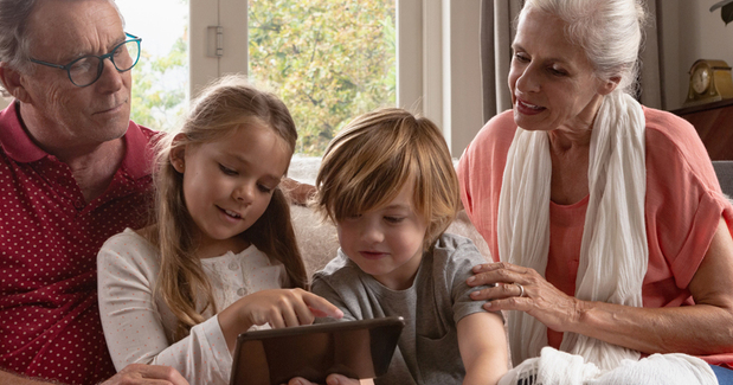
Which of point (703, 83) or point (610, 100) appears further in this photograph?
point (703, 83)

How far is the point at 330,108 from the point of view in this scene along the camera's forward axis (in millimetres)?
3413

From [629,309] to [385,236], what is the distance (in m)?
0.50

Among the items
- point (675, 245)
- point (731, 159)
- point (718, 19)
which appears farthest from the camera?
point (718, 19)

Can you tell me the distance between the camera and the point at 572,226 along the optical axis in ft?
5.51

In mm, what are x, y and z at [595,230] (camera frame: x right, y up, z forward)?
(442, -74, 1587)

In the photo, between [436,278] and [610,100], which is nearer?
[436,278]

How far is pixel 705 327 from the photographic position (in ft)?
4.84

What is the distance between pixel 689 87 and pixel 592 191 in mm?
1951

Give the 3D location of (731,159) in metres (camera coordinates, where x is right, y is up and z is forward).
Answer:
(1.27, 0.12, 2.87)

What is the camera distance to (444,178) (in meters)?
1.43

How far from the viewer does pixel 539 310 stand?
1436 mm

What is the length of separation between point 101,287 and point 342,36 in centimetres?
231

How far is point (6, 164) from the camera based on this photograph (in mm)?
1399

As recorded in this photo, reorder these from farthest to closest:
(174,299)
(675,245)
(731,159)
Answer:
(731,159) → (675,245) → (174,299)

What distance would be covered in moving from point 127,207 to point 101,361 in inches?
11.4

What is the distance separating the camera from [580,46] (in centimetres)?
157

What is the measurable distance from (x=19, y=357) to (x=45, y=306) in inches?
3.8

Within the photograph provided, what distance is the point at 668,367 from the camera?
4.08 feet

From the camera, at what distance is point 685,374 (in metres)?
1.25

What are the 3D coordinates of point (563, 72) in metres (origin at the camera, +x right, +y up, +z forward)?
(0.38, 0.23, 1.59)

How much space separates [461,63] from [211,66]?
3.42 ft
